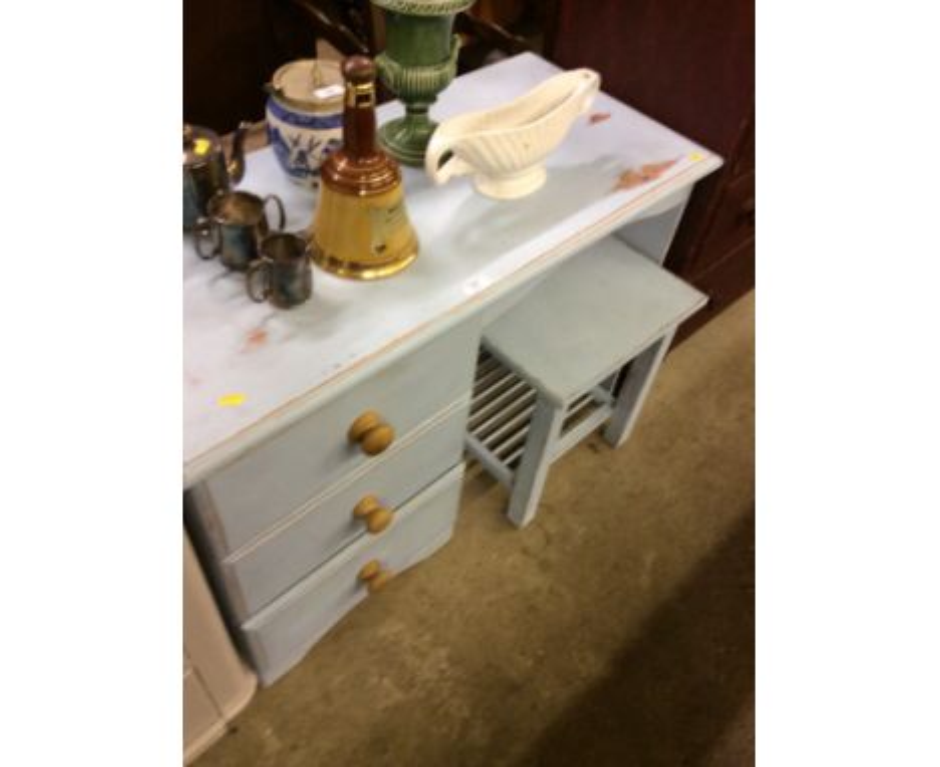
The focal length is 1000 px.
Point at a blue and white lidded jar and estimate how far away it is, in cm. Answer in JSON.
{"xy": [306, 117], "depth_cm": 107.3}
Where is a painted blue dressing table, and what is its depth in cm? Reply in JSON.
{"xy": [388, 368], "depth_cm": 101.3}
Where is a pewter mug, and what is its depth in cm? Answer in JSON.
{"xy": [236, 227], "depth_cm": 98.7}
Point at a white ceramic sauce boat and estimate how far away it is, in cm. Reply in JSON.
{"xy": [511, 137], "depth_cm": 109.3}
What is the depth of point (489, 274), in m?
1.074
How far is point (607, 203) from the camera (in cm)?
119.1
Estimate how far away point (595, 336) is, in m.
1.385
